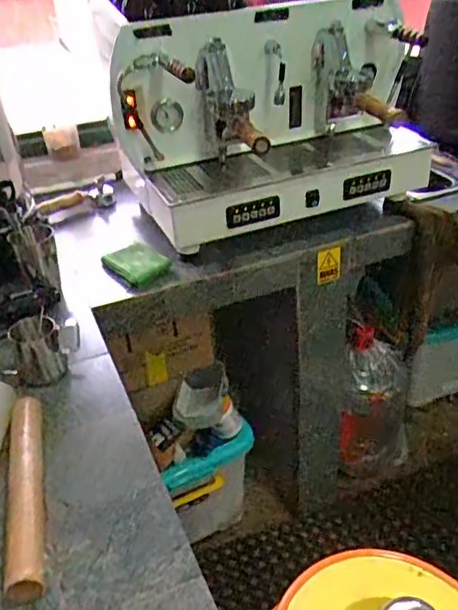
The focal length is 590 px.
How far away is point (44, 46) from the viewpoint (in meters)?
1.54

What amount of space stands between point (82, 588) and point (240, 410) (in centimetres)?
96.6

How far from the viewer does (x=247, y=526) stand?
175.3 centimetres

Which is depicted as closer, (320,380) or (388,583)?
(388,583)

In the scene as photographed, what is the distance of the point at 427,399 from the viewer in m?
2.10

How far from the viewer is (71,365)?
99.3 centimetres

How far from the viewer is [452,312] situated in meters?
1.77

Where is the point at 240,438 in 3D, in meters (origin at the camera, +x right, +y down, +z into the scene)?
(0.032, 0.374, 1.651)

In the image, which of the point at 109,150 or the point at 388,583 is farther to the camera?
the point at 109,150

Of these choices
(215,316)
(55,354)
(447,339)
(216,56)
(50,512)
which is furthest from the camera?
(447,339)

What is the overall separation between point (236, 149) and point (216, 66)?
0.18m

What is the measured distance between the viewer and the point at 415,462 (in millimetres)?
1860

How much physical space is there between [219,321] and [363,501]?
82.0 centimetres

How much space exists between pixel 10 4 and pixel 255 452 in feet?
4.47

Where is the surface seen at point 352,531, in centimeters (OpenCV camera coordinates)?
(38.5, 70.5, 183.0)

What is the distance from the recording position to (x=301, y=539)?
5.883 ft

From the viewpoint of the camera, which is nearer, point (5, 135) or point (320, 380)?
point (5, 135)

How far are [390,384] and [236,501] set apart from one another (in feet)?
1.91

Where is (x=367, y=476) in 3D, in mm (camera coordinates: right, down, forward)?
(434, 537, 1840)

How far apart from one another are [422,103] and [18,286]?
115.4cm

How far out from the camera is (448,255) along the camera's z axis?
5.067ft

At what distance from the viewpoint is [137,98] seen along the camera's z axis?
1192mm

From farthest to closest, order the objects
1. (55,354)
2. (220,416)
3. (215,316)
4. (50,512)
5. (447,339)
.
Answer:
(447,339) → (220,416) → (215,316) → (55,354) → (50,512)
